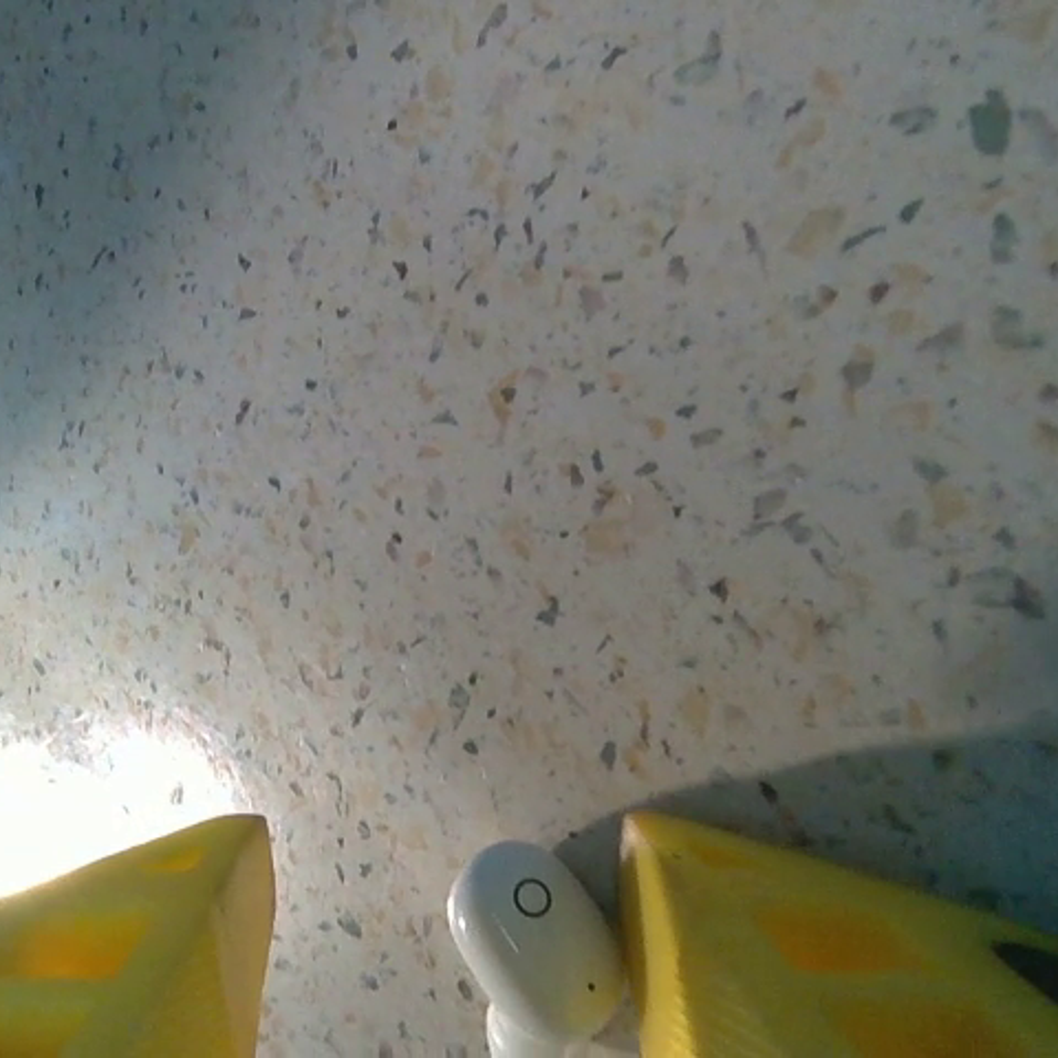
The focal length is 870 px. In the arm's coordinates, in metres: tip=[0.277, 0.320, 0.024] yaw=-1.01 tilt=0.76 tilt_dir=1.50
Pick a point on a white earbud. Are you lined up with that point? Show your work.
White earbud: pixel (532, 937)
Spot straight below the gripper: (495, 830)
Gap right in the picture ~ 0.007 m
Gap up in the picture ~ -0.009 m
Picture right, in the arm's axes = (cos(yaw), sin(yaw)) = (cos(-1.01), sin(-1.01)) = (0.532, -0.847)
Picture up, in the arm's axes = (-sin(yaw), cos(yaw)) = (0.847, 0.532)
Move = gap right * picture right + gap up * picture up = 0.007 * (0.532, -0.847) + (-0.009) * (0.847, 0.532) = (-0.004, -0.011) m
New position = tip + move = (0.277, 0.320) + (-0.004, -0.011) = (0.273, 0.309) m
Length of the move = sqrt((-0.004)**2 + (-0.011)**2) = 0.012 m
Lined up (within 0.02 m)? 0.012 < 0.02, so yes
